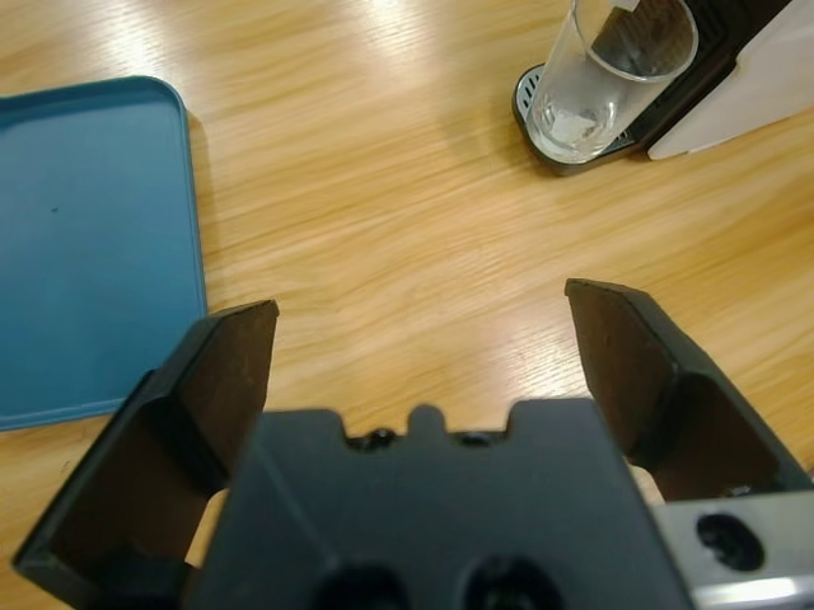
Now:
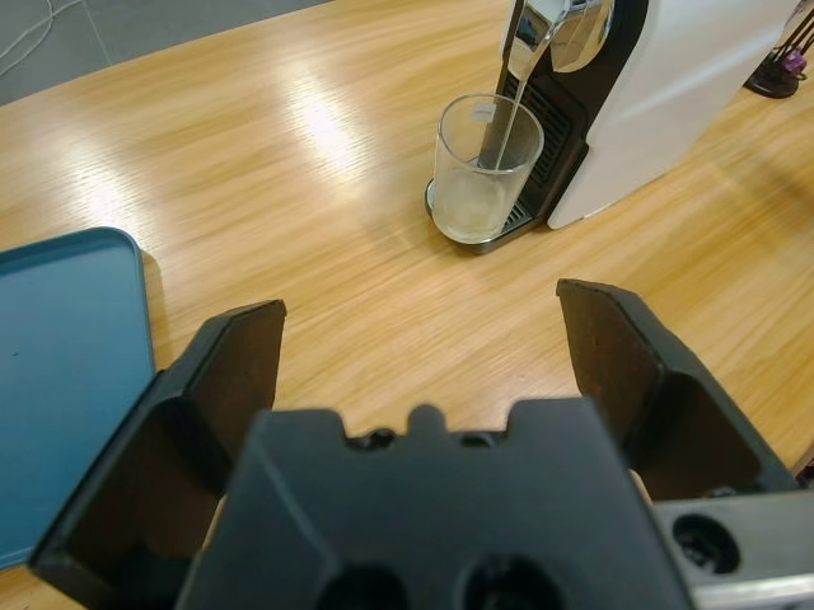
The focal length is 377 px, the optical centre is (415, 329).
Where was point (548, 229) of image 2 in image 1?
[646, 159]
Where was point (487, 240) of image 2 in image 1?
[581, 162]
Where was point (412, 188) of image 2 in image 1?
[498, 79]
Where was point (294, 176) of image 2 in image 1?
[363, 41]
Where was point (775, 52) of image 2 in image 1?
out of view
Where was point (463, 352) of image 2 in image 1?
[522, 285]
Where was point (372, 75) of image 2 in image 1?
out of view
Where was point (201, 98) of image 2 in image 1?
out of view
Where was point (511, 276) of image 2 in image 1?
[592, 208]
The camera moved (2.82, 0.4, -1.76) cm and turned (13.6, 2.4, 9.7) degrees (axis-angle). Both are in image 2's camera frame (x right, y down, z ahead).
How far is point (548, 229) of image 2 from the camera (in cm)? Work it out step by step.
In image 1: (646, 159)
Lens distortion: small
With the camera's turn undone = (646, 159) rotated by (-13.6, -2.4, -9.7) degrees = (586, 229)
Shift in x = 586 - 548 = 38 px
Pixels from centre = 586 - 415 = 171 px
Depth = (focal length · move right - pixels from centre · move ahead) / shift = (377 · 2.82 - 171 · (-1.76)) / 38 = (1063.14 - (-300.96)) / 38 = 1364.1 / 38 = 35.9 cm
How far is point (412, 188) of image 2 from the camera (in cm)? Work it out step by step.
In image 1: (498, 79)
Lens distortion: small
With the camera's turn undone = (498, 79) rotated by (-13.6, -2.4, -9.7) degrees = (442, 185)
Shift in x = 442 - 412 = 30 px
Pixels from centre = 442 - 415 = 27 px
Depth = (focal length · move right - pixels from centre · move ahead) / shift = (377 · 2.82 - 27 · (-1.76)) / 30 = (1063.14 - (-47.52)) / 30 = 1110.66 / 30 = 37.0 cm
